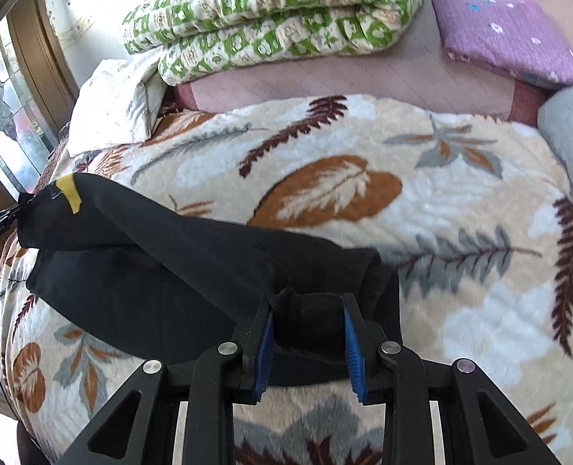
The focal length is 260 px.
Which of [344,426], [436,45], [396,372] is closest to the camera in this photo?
[396,372]

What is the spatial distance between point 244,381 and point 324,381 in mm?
106

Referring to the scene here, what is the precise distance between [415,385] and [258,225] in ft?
0.69

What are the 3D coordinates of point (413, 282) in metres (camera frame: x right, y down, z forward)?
(0.098, 0.039, 0.179)

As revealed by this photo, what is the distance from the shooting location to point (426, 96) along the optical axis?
32.0 centimetres

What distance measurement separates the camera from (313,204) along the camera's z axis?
0.25 meters

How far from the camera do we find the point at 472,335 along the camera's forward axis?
0.452 feet

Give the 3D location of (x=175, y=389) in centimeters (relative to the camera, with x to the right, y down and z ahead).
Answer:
(-3.7, 5.0, 6.5)

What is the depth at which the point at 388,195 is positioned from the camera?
0.24m

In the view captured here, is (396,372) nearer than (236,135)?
Yes

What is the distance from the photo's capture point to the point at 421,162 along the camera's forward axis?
259 millimetres

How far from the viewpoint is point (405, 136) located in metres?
0.29

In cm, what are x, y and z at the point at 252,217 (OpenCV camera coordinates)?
(-3.4, -1.5, 25.8)

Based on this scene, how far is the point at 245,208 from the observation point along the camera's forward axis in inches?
10.64

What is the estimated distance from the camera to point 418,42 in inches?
10.39

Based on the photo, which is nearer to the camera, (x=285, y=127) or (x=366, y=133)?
(x=366, y=133)

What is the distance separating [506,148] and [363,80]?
0.25 meters

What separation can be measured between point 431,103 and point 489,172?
0.17m

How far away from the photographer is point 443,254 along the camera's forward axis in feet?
0.60

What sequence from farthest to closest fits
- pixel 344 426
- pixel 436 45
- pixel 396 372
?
pixel 436 45 > pixel 344 426 > pixel 396 372

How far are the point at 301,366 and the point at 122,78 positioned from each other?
2.243ft

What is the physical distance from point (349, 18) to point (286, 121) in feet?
0.63

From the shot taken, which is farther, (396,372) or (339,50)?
(339,50)
